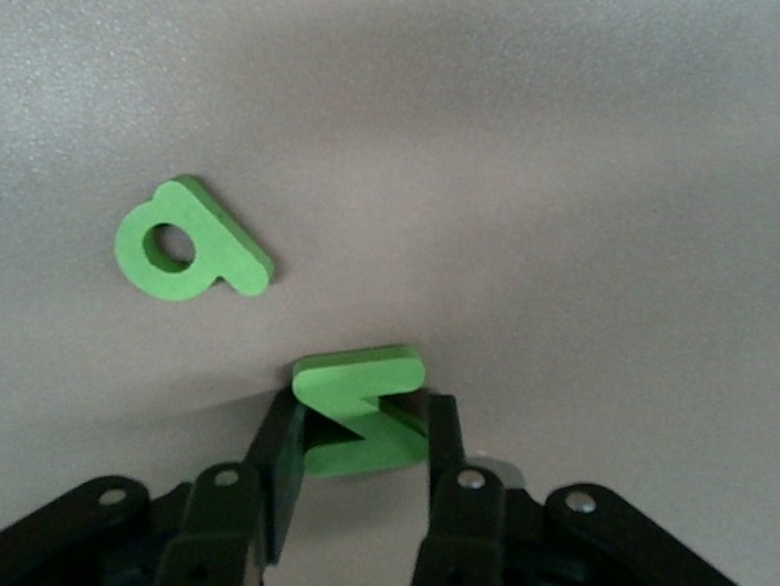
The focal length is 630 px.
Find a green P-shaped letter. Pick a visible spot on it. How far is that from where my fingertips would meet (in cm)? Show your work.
Where the fingertips would meet: at (363, 448), depth ≈ 16.4 cm
Green P-shaped letter: at (227, 253), depth ≈ 14.0 cm
Ahead = object depth − fingertip depth = 14.0 − 16.4 = -2.4 cm
Right of the fingertips ≈ -2.9 cm
Down from the fingertips ≈ -5.3 cm
Total distance = √(ahead² + right² + down²) = √((-2.4)² + (-2.9)² + (-5.3)²) = 6.5 cm
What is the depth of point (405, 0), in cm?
14.0
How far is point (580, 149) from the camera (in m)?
0.152
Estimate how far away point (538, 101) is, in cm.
14.8
